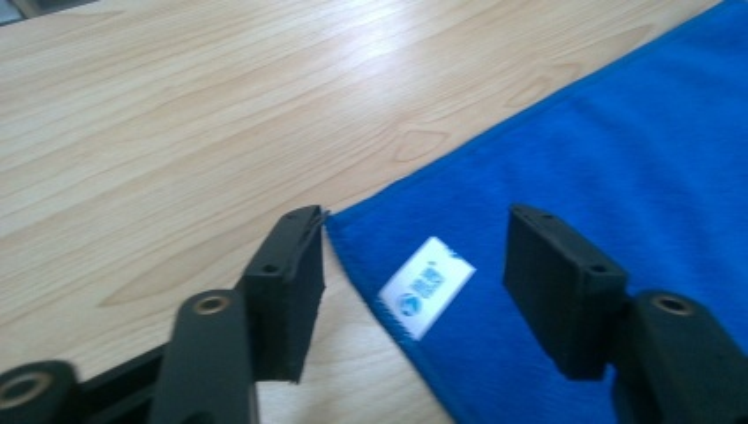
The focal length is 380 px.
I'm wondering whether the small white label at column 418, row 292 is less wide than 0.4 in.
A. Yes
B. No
B
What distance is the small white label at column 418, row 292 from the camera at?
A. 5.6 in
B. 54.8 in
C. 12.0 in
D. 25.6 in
A
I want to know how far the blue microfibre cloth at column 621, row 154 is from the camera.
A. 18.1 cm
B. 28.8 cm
A
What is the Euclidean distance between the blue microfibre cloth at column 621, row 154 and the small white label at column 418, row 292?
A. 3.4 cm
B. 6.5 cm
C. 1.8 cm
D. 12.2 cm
D
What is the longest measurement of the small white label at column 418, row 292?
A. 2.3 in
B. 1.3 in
B
